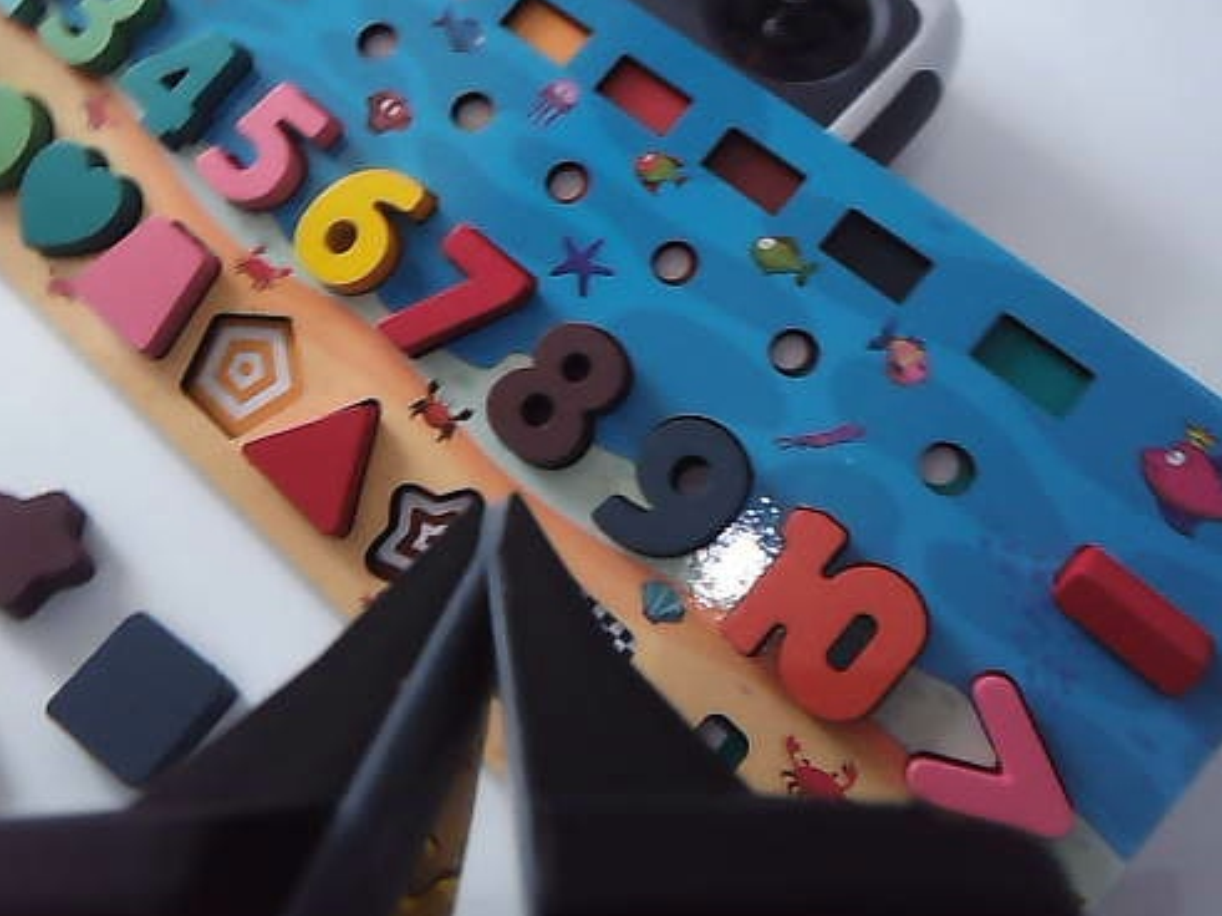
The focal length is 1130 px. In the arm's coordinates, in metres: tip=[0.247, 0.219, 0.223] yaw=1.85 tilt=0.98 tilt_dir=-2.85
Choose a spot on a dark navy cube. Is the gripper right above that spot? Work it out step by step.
Dark navy cube: at (140, 703)
Going straight down, the gripper lands at: (496, 790)
Gap right in the picture ≈ -0.088 m
Gap up in the picture ≈ 0.014 m
Picture right, in the arm's axes = (cos(yaw), sin(yaw)) = (cos(1.85), sin(1.85)) = (-0.276, 0.961)
Picture up, in the arm's axes = (-sin(yaw), cos(yaw)) = (-0.961, -0.276)
Move = gap right × picture right + gap up × picture up = -0.088 × (-0.276, 0.961) + 0.014 × (-0.961, -0.276) = (0.011, -0.088) m
Target = tip + move = (0.247, 0.219) + (0.011, -0.088) = (0.258, 0.131) m
Distance to move = √(0.011² + (-0.088)²) = 0.089 m
Lined up (within 0.02 m)? 0.089 ≥ 0.02, so no
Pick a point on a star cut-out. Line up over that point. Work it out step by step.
Star cut-out: at (18, 553)
Going straight down, the gripper lands at: (496, 790)
Gap right in the picture ≈ -0.127 m
Gap up in the picture ≈ 0.050 m
Picture right, in the arm's axes = (cos(yaw), sin(yaw)) = (cos(1.85), sin(1.85)) = (-0.276, 0.961)
Picture up, in the arm's axes = (-sin(yaw), cos(yaw)) = (-0.961, -0.276)
Move = gap right × picture right + gap up × picture up = -0.127 × (-0.276, 0.961) + 0.050 × (-0.961, -0.276) = (-0.013, -0.136) m
Target = tip + move = (0.247, 0.219) + (-0.013, -0.136) = (0.234, 0.083) m
Distance to move = √((-0.013)² + (-0.136)²) = 0.137 m
Lined up to begin with (within 0.02 m)? 0.137 ≥ 0.02, so no
